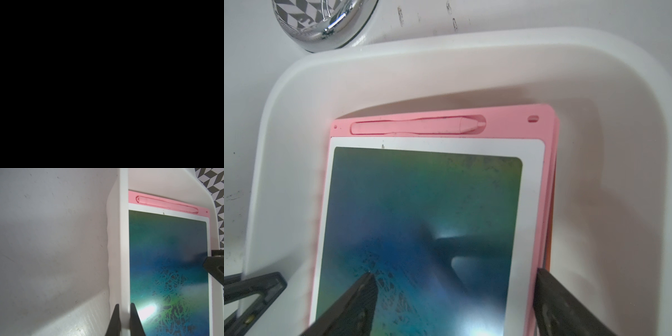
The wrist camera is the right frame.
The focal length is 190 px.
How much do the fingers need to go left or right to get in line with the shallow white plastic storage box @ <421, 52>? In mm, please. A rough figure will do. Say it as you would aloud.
Left seven millimetres.

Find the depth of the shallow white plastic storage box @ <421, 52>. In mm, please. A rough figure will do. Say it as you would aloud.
One hundred seven millimetres.

